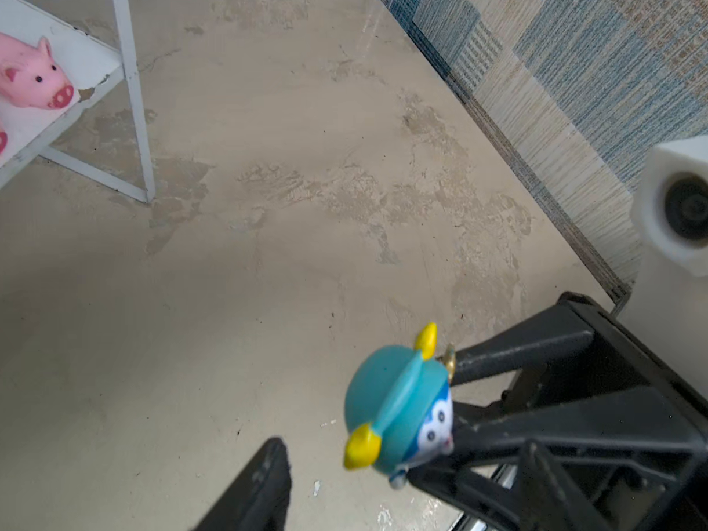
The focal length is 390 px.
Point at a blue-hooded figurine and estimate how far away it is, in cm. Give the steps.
Location: (396, 397)
Endpoints: (344, 406), (451, 406)
Size in the image = 451 - 344 = 107 px
Physical size ~ 2.6 cm
Distance from the camera = focal length * physical size / size in the image = 390 * 2.6 / 107 = 9.5 cm
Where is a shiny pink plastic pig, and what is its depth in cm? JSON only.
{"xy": [14, 69], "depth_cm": 21.0}
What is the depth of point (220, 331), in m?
0.371
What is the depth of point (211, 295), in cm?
38.3
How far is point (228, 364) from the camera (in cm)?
36.1
